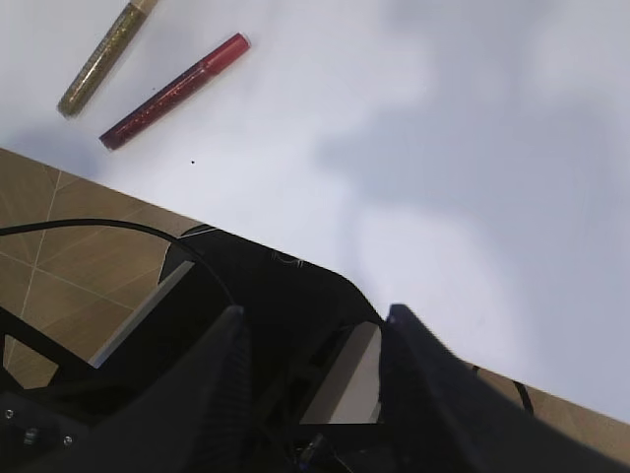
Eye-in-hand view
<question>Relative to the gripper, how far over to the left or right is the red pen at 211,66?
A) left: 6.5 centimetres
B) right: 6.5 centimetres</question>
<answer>A</answer>
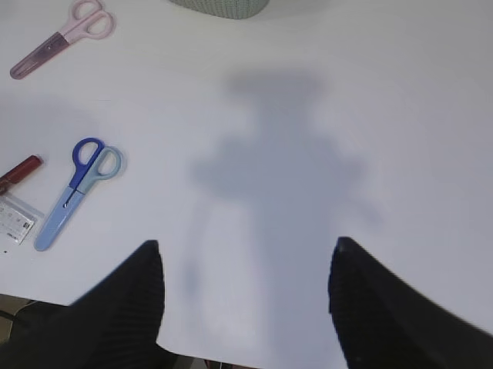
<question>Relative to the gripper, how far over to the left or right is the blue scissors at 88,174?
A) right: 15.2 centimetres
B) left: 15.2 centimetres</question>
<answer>B</answer>
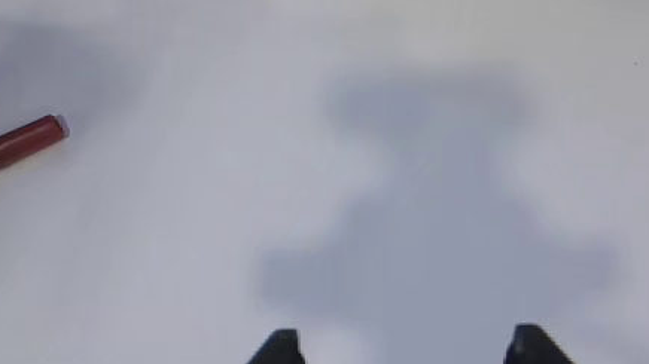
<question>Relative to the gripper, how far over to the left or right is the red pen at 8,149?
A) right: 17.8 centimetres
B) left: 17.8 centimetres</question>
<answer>B</answer>
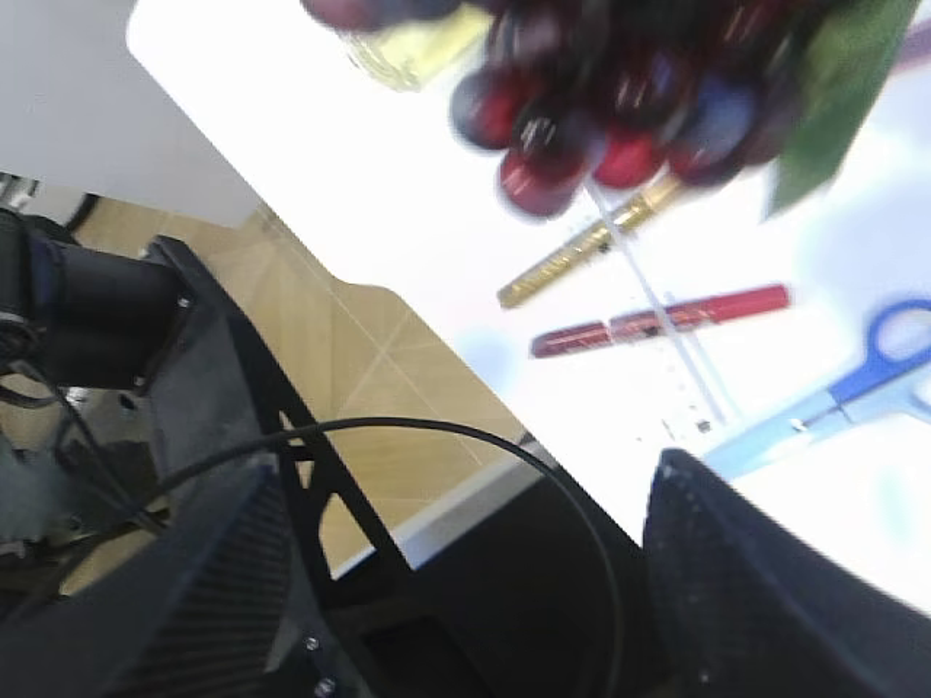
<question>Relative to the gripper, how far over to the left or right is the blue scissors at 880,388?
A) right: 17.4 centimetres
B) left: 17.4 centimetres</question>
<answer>A</answer>
